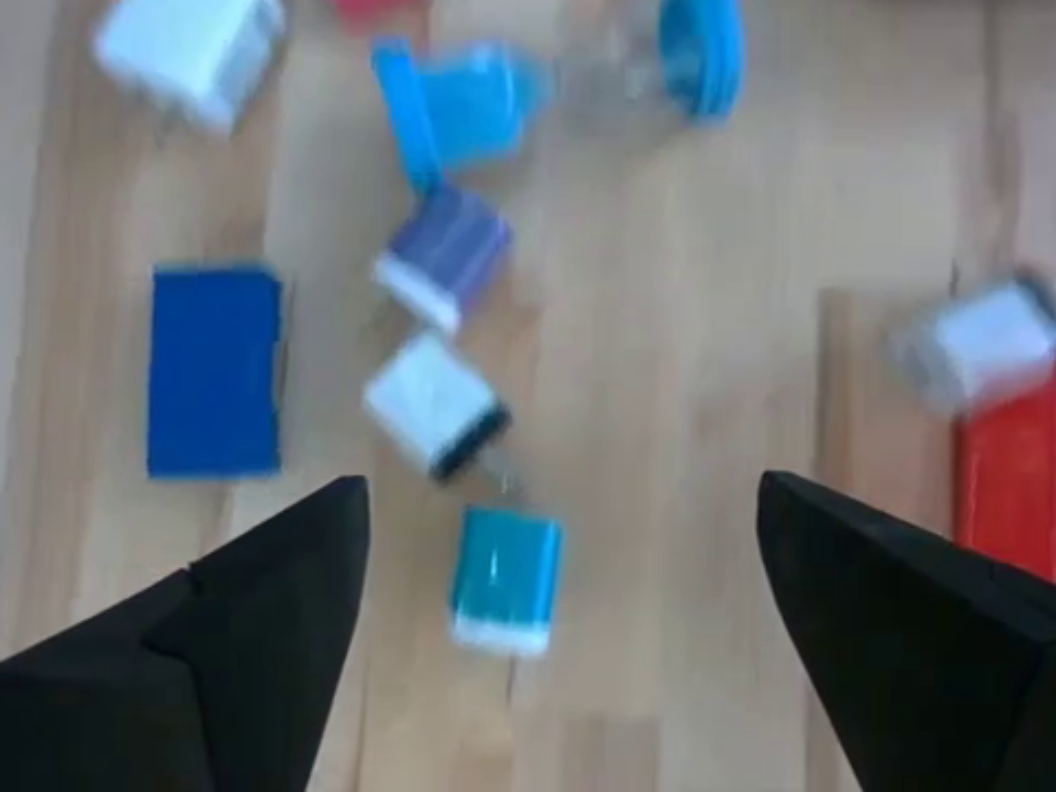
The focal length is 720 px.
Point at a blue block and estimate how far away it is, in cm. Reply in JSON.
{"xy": [214, 421], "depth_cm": 20.5}
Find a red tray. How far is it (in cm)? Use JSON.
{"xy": [1046, 460], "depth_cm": 17.0}
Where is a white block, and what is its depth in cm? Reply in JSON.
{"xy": [185, 51], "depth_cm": 20.7}
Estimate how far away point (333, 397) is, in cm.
22.2
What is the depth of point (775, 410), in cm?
22.3
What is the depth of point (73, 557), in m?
0.216
